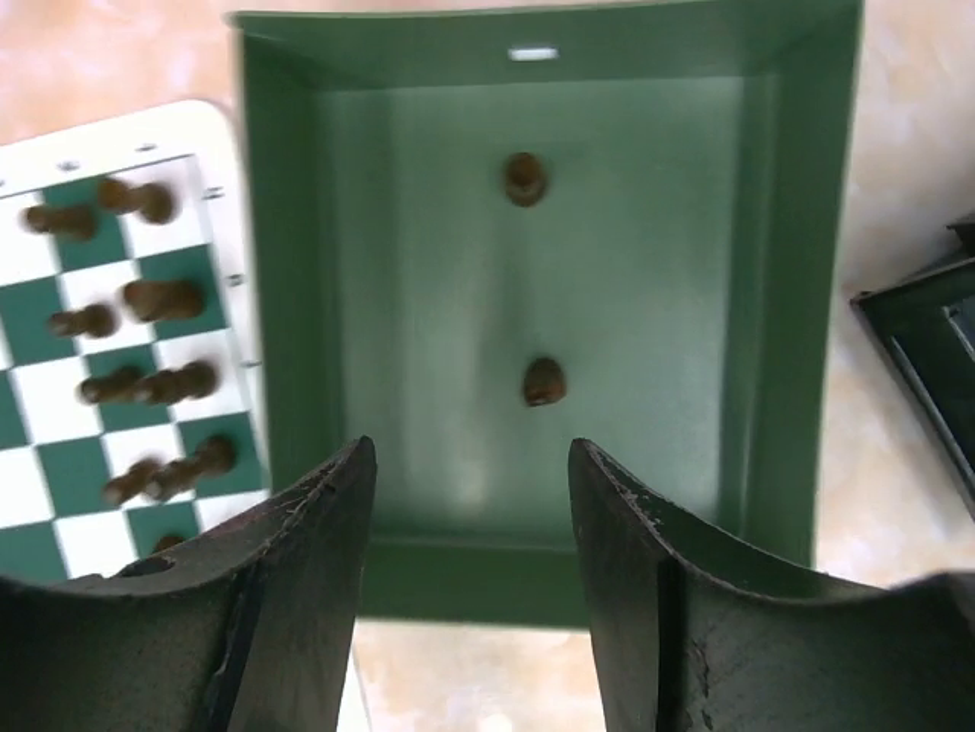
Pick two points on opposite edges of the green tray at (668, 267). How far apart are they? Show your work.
Physical size ≈ 18.3 cm
Edge pixels: (262, 323), (827, 307)
Size in the image = sqrt((827 - 262)^2 + (323 - 307)^2) = 565 px
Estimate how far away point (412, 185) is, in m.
0.24
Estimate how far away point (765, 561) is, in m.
0.08
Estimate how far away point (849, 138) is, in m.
0.17
